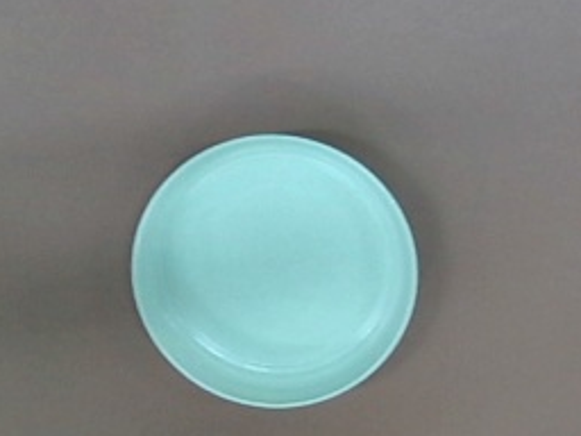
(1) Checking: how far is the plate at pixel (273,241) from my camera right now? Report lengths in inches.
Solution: 24.7
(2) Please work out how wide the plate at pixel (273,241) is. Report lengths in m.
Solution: 0.201
